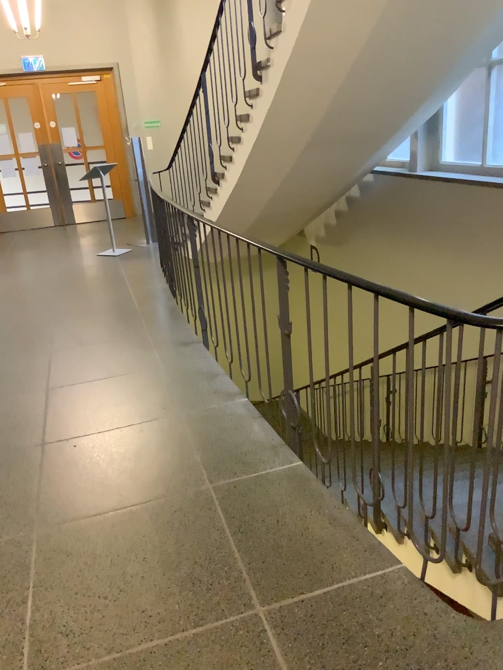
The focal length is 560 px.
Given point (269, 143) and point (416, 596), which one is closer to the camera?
point (416, 596)

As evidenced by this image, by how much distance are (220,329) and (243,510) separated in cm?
134

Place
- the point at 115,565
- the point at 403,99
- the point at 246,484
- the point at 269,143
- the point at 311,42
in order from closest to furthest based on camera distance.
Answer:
the point at 115,565 → the point at 246,484 → the point at 311,42 → the point at 403,99 → the point at 269,143

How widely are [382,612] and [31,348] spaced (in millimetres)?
3191

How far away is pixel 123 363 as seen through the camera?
11.9ft

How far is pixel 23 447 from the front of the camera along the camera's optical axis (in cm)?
273

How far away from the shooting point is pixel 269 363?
106 inches

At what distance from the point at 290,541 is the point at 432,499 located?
611mm

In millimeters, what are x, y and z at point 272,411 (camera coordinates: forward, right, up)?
(2859, 114, -428)

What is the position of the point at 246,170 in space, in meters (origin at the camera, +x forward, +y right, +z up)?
(4.95, -0.04, 1.40)

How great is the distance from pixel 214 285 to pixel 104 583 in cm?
180

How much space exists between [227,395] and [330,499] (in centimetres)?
108

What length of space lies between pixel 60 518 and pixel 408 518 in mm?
1371

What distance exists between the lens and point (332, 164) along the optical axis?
16.0ft

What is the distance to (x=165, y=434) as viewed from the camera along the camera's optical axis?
108 inches

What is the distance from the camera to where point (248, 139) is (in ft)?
14.8

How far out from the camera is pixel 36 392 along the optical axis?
10.9 feet

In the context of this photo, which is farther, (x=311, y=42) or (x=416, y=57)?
(x=416, y=57)

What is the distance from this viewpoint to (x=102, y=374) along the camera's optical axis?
3.50 metres

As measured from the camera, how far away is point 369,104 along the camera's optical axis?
398 centimetres

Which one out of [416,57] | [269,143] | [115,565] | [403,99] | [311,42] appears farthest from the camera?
[269,143]

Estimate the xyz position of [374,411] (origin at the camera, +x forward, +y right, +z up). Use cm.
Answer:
(244, 55, -37)
